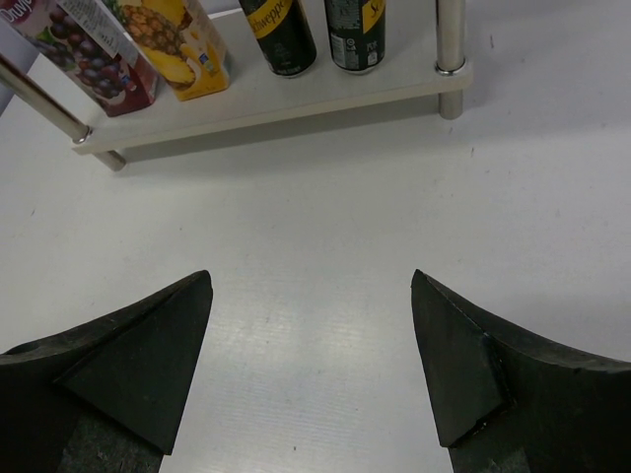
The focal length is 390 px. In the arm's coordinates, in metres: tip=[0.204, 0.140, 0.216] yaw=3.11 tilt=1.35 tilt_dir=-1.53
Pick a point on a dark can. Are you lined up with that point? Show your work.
Dark can: at (279, 25)
Where the gripper would land, going straight down: (395, 362)
Offset right in the image ~ -0.067 m
Offset up in the image ~ 0.295 m
Image right, in the arm's axes = (cos(yaw), sin(yaw)) = (cos(3.11), sin(3.11)) = (-1.000, 0.032)
Image up, in the arm's axes = (-sin(yaw), cos(yaw)) = (-0.032, -1.000)
Move = offset right * image right + offset up * image up = -0.067 * (-1.000, 0.032) + 0.295 * (-0.032, -1.000) = (0.058, -0.297) m
Target = tip + move = (0.204, 0.140) + (0.058, -0.297) = (0.262, -0.157) m
Distance to move = sqrt(0.058**2 + (-0.297)**2) = 0.303 m
Lined up (within 0.02 m)? 0.303 >= 0.02, so no
